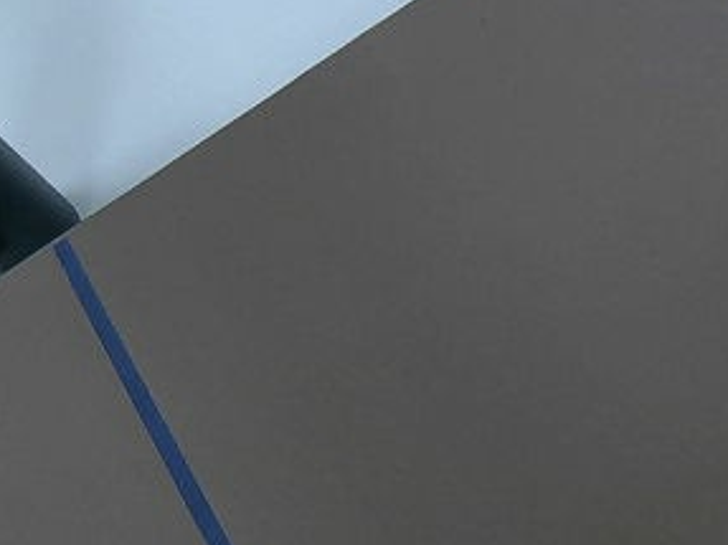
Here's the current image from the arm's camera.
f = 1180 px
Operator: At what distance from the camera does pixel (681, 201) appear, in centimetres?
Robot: The depth of pixel (681, 201) is 58.5 centimetres.
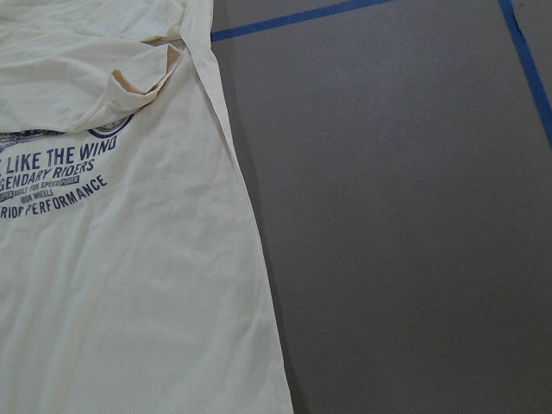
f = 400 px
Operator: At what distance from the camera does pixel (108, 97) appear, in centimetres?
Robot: The depth of pixel (108, 97) is 36.0 centimetres.
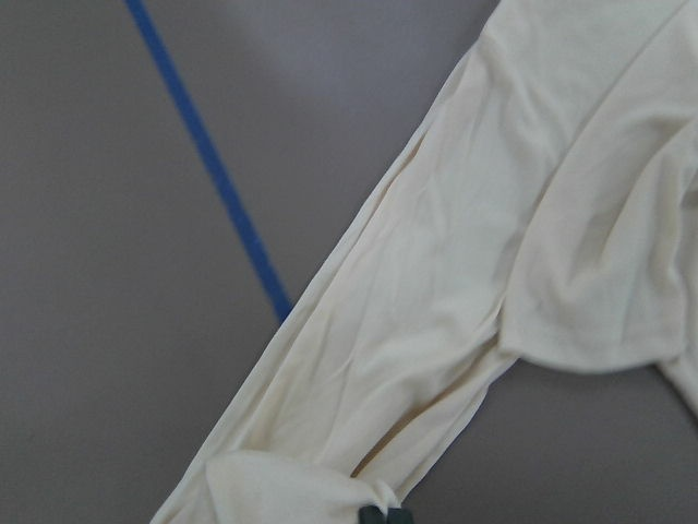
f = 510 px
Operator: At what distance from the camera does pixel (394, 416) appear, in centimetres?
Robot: The depth of pixel (394, 416) is 25.7 centimetres.
